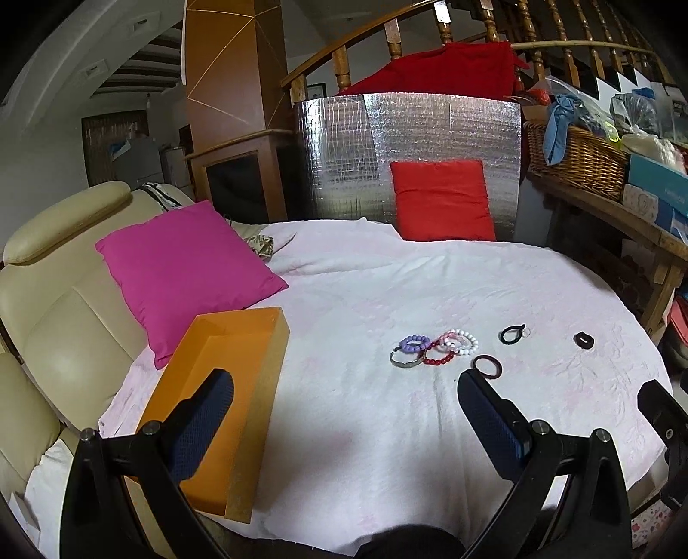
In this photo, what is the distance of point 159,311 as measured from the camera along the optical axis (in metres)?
0.461

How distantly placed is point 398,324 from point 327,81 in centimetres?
328.6

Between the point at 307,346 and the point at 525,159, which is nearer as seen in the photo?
the point at 307,346

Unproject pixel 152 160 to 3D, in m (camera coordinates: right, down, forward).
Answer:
(-3.101, -2.196, 3.033)

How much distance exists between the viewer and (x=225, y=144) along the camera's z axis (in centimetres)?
87.2

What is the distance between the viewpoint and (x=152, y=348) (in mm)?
465

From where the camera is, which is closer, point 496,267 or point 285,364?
point 285,364

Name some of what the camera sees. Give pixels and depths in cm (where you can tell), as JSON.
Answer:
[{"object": "small dark band", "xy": [584, 341]}, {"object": "metal bangle", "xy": [404, 365]}, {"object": "pink cushion", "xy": [181, 266], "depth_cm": 52.2}, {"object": "tabletop", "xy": [344, 430], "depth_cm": 33.0}, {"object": "dark red ring", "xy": [488, 367]}, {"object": "orange box", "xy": [249, 416], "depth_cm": 30.1}]

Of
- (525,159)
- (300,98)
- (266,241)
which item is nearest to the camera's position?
(266,241)

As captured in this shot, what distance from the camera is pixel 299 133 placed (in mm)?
1027

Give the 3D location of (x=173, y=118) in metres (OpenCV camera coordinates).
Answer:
(-3.472, -3.634, 3.653)

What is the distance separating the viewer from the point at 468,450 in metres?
0.271

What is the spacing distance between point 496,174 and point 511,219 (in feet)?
0.768

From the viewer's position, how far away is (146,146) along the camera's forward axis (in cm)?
285.0

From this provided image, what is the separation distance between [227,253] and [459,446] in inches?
25.08

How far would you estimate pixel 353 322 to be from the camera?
1.736 feet

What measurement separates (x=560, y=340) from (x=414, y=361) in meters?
0.316

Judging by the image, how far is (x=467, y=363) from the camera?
0.396m
